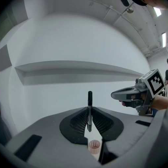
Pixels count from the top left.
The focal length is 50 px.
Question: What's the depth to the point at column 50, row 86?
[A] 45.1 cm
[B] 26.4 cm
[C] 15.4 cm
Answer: [A] 45.1 cm

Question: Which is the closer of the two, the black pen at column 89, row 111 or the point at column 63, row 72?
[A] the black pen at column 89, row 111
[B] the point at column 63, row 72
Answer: [A] the black pen at column 89, row 111

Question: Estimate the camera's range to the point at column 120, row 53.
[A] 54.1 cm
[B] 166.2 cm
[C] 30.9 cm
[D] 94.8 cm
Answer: [A] 54.1 cm

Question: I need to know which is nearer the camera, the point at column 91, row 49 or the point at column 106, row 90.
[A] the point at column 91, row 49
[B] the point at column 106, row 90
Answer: [A] the point at column 91, row 49

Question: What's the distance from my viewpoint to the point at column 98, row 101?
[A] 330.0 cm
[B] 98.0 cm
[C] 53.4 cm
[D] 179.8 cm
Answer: [C] 53.4 cm

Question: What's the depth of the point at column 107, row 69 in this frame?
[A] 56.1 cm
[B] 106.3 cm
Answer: [A] 56.1 cm

